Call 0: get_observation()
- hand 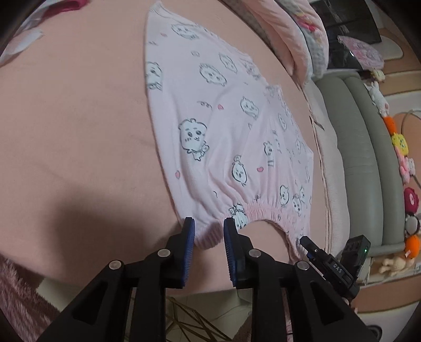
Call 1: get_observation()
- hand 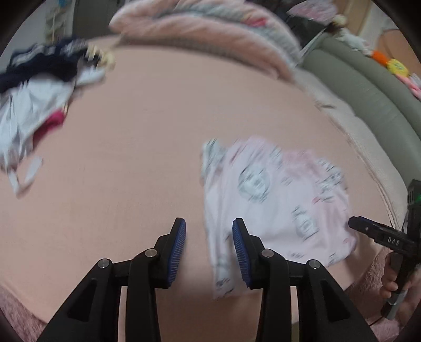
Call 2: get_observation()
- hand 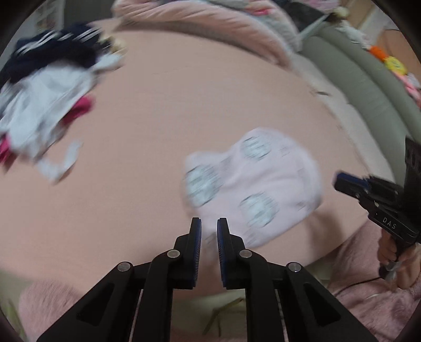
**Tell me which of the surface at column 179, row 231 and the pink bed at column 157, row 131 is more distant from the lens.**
pink bed at column 157, row 131

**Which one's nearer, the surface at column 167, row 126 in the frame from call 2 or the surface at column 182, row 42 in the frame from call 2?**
surface at column 167, row 126 in the frame from call 2

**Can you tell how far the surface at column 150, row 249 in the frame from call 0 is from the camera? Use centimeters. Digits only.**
11.3

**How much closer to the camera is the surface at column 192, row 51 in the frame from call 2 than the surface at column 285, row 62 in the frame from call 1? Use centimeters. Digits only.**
13.7

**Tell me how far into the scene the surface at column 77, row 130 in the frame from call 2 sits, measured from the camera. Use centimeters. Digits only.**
19.8

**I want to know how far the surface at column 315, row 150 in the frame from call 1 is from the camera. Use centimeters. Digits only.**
31.2

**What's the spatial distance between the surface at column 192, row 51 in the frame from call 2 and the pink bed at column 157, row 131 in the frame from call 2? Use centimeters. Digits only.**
38.9

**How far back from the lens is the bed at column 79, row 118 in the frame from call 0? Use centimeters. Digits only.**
9.4

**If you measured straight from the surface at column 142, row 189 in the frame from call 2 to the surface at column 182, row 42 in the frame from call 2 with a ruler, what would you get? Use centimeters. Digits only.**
56.2

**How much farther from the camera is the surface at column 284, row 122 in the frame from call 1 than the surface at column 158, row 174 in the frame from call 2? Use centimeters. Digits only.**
12.3

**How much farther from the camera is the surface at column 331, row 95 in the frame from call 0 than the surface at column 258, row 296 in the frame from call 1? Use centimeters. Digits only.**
87.7

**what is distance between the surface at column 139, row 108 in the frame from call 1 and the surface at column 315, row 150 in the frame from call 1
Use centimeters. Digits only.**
37.6

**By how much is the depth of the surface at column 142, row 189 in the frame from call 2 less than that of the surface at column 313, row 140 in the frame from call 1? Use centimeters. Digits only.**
13.3

